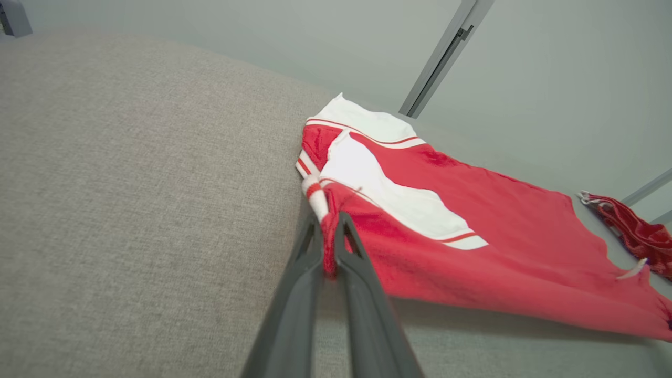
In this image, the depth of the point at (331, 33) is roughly 22.9 in.
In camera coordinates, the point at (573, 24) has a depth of 22.3 in.
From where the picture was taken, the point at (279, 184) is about 8.6 in away.
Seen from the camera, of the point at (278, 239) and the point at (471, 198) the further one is the point at (471, 198).
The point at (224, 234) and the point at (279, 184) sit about 2.5 in from each other.
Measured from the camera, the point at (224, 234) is 6.8 in away.
